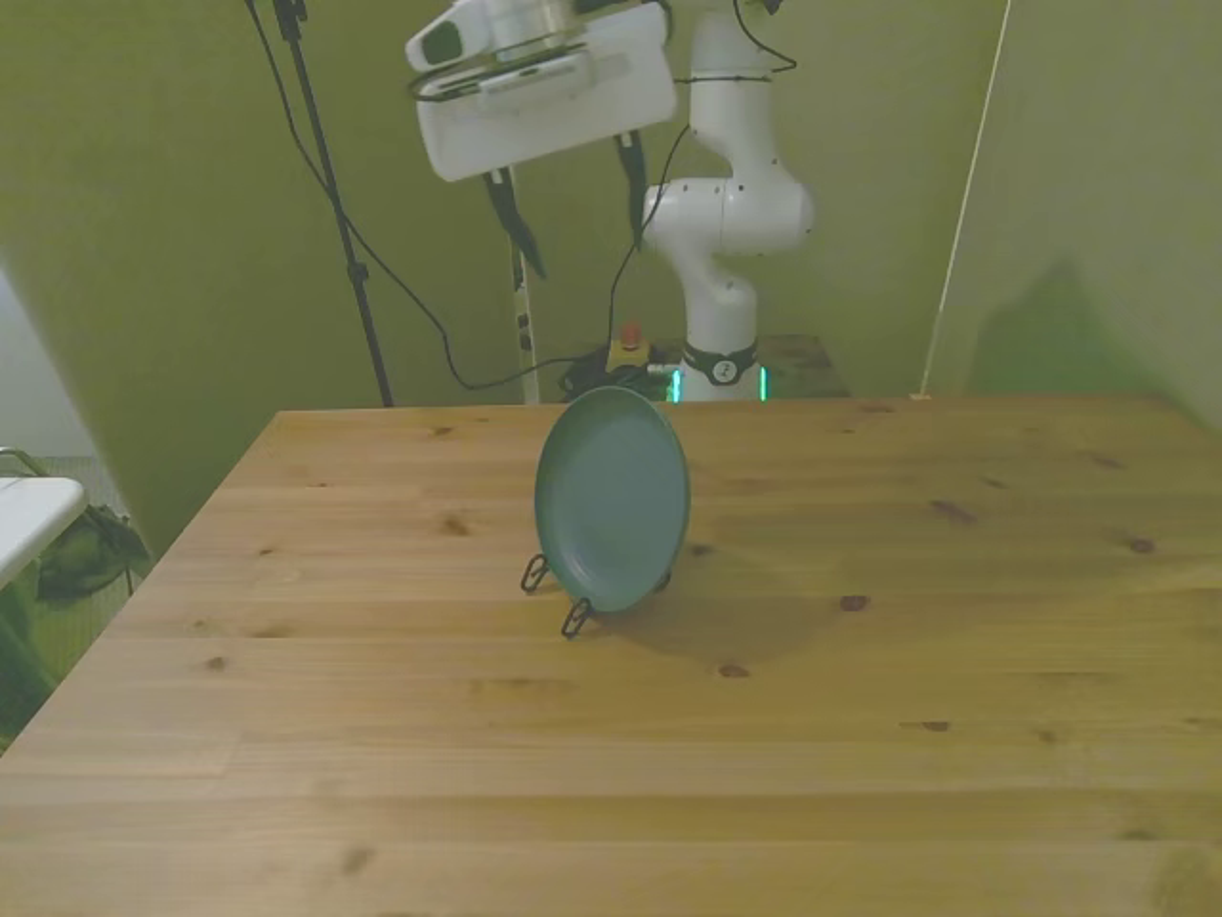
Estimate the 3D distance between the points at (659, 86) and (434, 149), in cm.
18.0
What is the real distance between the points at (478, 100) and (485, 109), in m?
0.009
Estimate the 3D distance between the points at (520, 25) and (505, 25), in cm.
1.1
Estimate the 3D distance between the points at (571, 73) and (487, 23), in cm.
7.1
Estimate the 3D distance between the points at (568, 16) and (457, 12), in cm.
7.8
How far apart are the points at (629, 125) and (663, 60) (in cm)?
5.1
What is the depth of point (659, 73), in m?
0.557
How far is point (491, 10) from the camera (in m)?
0.514
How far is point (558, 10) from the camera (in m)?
0.523
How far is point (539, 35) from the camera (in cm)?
52.3
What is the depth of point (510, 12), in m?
0.513
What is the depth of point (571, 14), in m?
0.533
